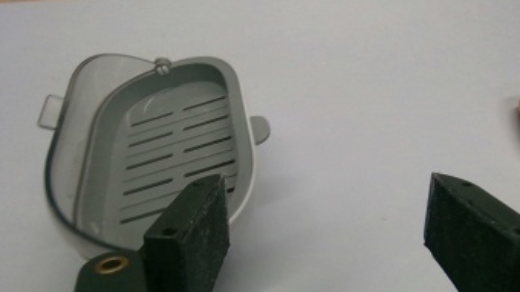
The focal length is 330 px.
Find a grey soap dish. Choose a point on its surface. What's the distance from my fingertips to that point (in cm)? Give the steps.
Where the fingertips would meet: pixel (320, 199), depth ≈ 11.4 cm
Grey soap dish: pixel (155, 130), depth ≈ 18.4 cm
Ahead = object depth - fingertip depth = 18.4 - 11.4 = 7.0 cm
Right of the fingertips ≈ -8.6 cm
Down from the fingertips ≈ -3.3 cm
Distance = √(ahead² + right² + down²) = √(7.0² + (-8.6)² + (-3.3)²) = 11.6 cm
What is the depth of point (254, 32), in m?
0.317
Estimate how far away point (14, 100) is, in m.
0.233
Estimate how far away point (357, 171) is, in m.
0.220
